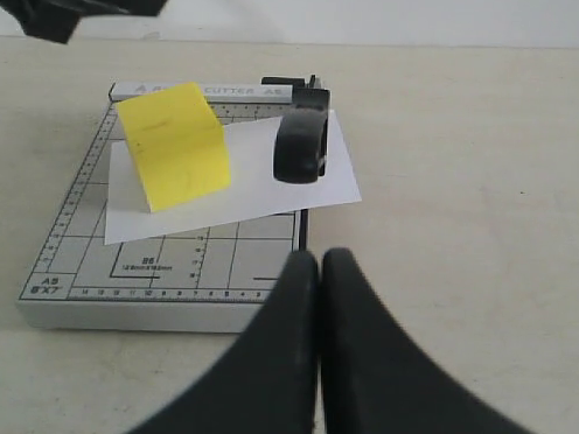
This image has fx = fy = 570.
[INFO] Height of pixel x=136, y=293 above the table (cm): 3.7
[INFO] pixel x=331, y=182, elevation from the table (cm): 3.3
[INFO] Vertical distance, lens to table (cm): 35.9
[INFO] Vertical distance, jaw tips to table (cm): 25.5
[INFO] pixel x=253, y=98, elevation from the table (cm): 4.2
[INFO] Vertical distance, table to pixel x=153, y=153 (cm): 9.1
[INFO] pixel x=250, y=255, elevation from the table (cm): 3.7
